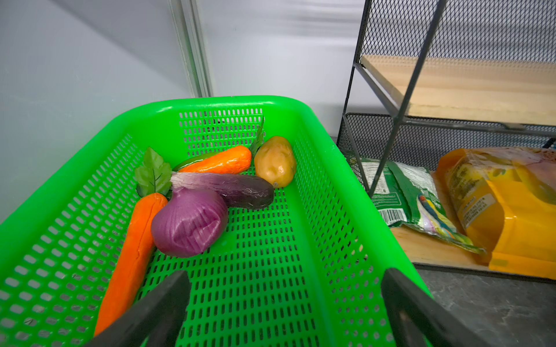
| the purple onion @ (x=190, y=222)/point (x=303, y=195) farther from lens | point (x=303, y=195) |
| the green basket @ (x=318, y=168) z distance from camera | 21.5 cm |
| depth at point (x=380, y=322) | 12.3 cm |
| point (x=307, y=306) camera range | 18.3 cm |
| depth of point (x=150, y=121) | 28.1 cm |
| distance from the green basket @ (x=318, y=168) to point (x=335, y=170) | 3.2 cm |
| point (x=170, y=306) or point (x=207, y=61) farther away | point (x=207, y=61) |
